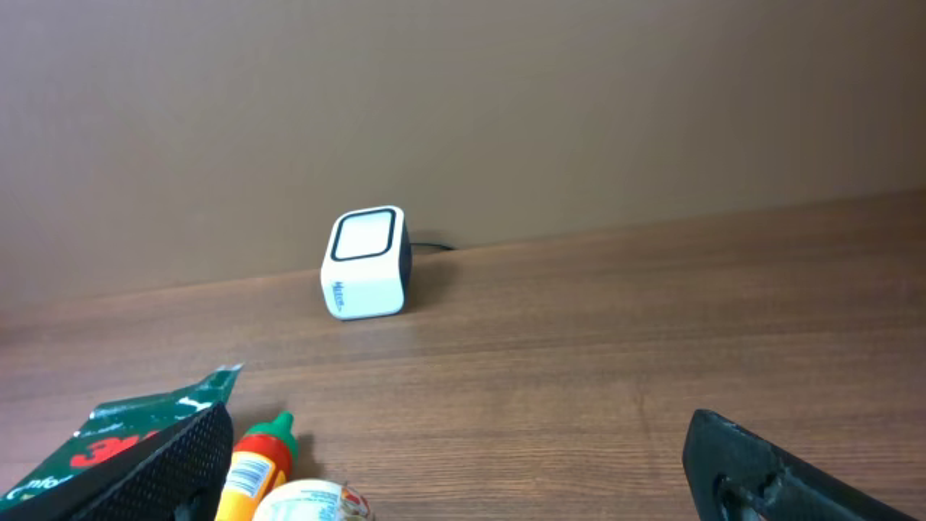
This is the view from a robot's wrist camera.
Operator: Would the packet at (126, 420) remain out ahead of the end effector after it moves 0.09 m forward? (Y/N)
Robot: Y.
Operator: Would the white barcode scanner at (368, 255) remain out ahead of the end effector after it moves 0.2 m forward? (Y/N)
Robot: Y.
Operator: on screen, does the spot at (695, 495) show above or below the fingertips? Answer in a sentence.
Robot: In the picture, the spot at (695, 495) is below the fingertips.
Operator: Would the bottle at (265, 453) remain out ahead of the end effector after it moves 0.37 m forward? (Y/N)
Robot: N.
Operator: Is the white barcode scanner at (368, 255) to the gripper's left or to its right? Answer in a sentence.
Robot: With the gripper as reference, the white barcode scanner at (368, 255) sits to the left.
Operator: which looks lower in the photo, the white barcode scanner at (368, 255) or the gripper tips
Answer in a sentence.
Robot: In the photo, the gripper tips appear lower than the white barcode scanner at (368, 255).
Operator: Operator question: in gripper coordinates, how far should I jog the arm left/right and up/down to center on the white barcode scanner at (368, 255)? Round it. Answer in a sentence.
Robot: To line the gripper up with the white barcode scanner at (368, 255) in its own frame, it should move 0.10 m left and 0.14 m down.
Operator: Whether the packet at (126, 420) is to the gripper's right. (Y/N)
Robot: N.
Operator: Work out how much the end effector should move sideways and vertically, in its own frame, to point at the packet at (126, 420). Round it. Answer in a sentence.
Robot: Aligning the claw with the packet at (126, 420) in gripper coordinates takes 0.26 m left and 0.20 m down.
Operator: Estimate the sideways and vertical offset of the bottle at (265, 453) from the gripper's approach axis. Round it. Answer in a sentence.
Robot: The in-plane displacement from the gripper axis to the bottle at (265, 453) amounts to 0.13 m left and 0.17 m down.
